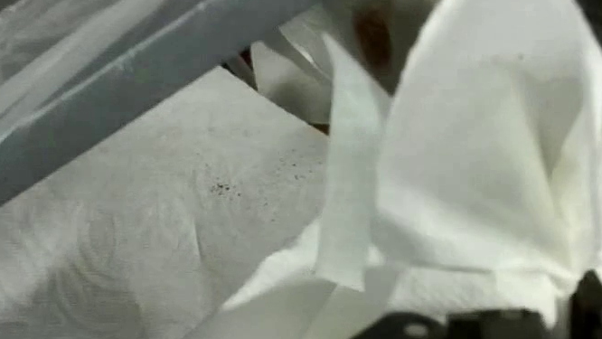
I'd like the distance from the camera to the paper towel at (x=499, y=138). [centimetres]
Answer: It's about 13.7 centimetres away.
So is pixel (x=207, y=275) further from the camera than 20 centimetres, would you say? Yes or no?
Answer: yes
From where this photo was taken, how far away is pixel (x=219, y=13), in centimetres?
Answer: It's about 15.4 centimetres away.
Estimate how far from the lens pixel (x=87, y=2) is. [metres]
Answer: Roughly 0.189 metres.
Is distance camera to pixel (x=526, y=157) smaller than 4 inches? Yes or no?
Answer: no
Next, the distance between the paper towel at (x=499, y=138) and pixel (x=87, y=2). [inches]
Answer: Roughly 4.5 inches in a straight line.
